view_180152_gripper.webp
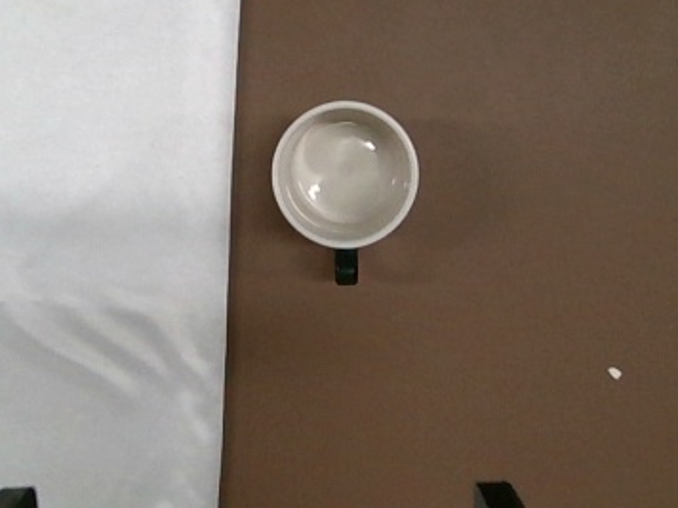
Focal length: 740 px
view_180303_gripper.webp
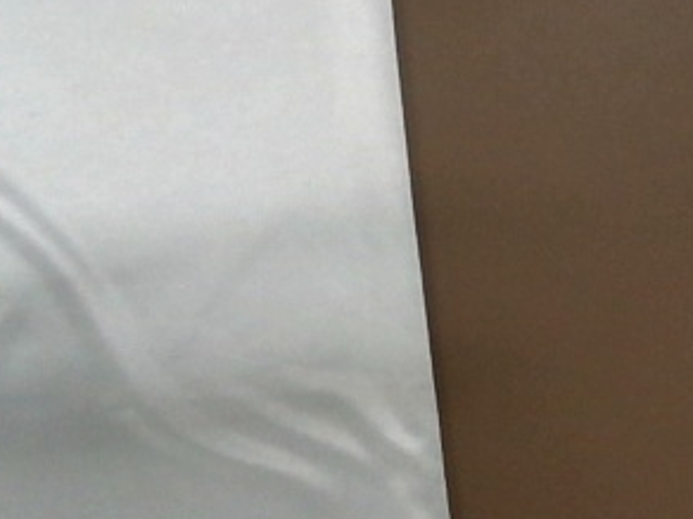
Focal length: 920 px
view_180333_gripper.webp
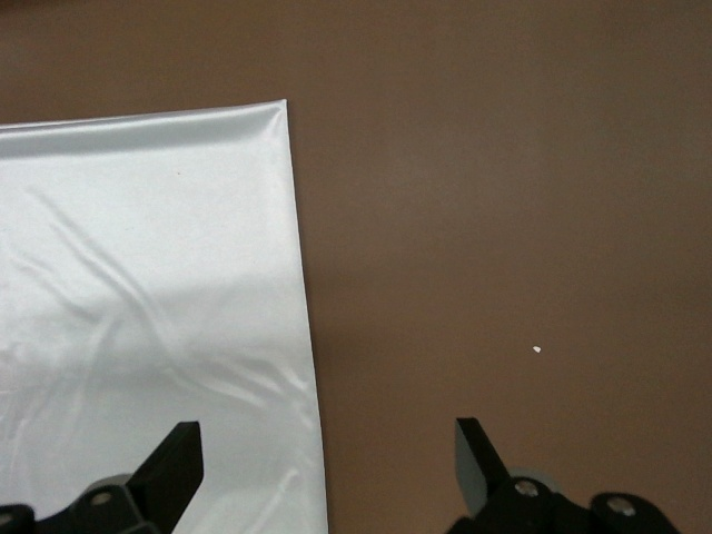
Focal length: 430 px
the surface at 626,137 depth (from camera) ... 552 millimetres.
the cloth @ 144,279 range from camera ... 567 millimetres.
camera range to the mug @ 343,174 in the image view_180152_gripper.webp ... 558 millimetres.
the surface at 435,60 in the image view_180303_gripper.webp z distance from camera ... 554 millimetres.
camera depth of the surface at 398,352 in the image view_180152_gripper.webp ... 581 millimetres.
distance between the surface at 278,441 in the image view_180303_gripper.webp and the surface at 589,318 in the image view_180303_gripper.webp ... 214 millimetres.
